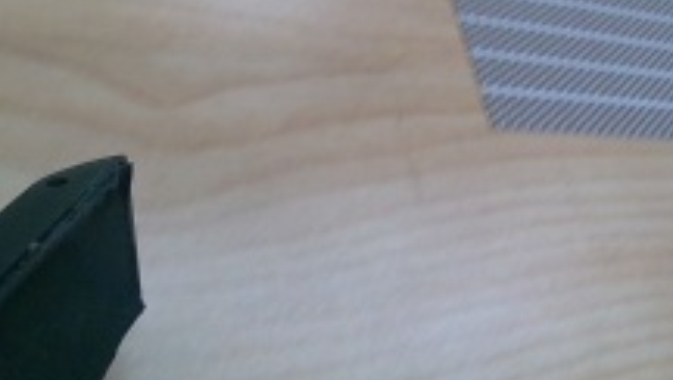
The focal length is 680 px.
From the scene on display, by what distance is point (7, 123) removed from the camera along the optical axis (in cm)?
13.2

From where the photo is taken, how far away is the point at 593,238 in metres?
0.170

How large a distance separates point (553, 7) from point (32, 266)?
7.26 inches

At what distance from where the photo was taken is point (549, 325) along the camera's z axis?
15.3cm

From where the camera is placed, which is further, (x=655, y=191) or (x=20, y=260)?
(x=655, y=191)

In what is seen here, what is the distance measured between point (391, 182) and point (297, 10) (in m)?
0.052

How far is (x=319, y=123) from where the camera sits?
0.517ft

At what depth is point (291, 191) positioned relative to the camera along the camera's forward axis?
0.146 m

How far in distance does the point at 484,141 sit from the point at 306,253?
2.35 inches

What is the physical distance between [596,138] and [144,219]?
4.92 inches

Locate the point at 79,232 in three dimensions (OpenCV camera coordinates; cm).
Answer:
(-2.9, 0.5, 7.8)

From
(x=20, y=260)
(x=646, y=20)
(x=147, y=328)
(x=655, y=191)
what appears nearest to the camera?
(x=20, y=260)

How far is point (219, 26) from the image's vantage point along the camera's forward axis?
0.161m

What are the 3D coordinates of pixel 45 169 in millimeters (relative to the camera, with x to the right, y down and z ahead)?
(-56, -4, 131)

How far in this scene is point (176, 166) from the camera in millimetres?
140

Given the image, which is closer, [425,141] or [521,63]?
[425,141]

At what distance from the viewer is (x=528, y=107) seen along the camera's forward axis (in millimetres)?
184

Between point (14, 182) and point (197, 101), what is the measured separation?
1.61 inches

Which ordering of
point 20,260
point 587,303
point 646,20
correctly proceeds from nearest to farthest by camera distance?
1. point 20,260
2. point 587,303
3. point 646,20

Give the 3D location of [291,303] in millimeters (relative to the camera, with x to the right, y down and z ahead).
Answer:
(-9, 22, 135)

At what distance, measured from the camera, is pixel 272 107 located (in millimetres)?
155

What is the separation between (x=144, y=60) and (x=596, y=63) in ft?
0.440

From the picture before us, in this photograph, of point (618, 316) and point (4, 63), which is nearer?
point (4, 63)
